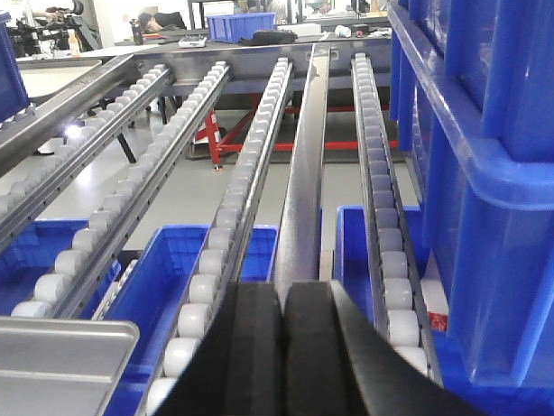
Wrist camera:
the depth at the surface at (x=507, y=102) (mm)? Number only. 222
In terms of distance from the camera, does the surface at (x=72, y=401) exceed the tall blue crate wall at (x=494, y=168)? Yep.
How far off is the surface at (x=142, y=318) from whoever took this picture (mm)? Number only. 1036
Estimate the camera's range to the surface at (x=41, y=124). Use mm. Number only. 745
